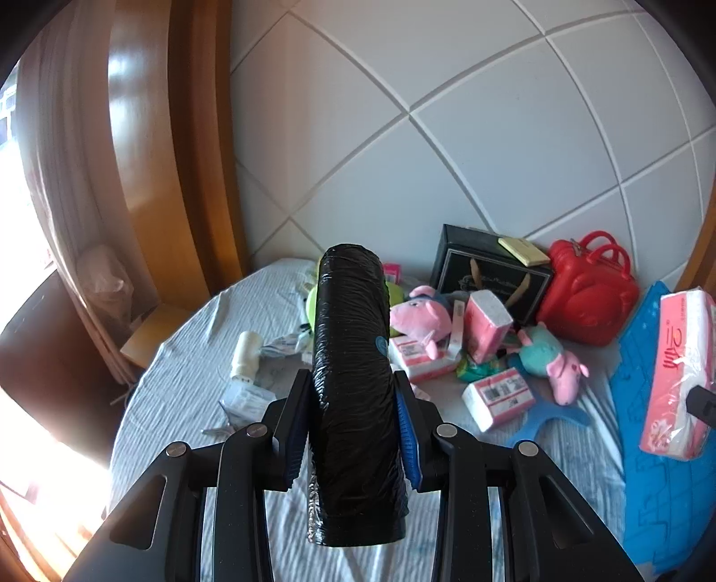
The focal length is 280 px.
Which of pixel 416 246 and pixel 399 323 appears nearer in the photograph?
pixel 399 323

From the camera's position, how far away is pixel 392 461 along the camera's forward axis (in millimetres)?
88

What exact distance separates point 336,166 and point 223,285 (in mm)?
517

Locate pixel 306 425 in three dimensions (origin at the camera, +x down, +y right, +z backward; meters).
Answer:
(0.045, -0.018, -0.096)

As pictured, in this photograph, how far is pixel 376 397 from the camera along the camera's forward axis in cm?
10.0

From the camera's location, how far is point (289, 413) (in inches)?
3.47

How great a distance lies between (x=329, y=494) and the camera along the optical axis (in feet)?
0.26

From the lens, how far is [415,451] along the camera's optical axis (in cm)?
7.3

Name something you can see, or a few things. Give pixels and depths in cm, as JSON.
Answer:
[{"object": "pink pig plush", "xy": [421, 316], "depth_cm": 46.4}, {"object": "white bottle", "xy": [246, 358], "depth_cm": 47.8}, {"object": "bed", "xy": [188, 381], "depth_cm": 47.5}, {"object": "white padded headboard", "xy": [448, 112], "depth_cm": 47.6}]

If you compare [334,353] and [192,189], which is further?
[192,189]

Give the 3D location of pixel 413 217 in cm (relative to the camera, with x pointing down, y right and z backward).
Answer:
(-22.5, 15.3, -66.6)

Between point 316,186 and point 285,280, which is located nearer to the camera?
point 316,186

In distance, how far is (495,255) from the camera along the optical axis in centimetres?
54.3

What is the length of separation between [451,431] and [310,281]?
67.7 cm

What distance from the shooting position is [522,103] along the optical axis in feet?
1.32

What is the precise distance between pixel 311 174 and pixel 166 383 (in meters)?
0.60

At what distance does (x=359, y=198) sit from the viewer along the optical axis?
66.7 cm

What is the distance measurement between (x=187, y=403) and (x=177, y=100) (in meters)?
0.70
